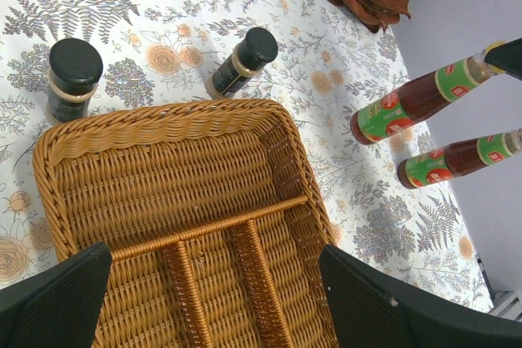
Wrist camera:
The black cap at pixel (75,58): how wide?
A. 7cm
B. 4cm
B
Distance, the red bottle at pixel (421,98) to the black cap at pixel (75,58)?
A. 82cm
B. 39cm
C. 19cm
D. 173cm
B
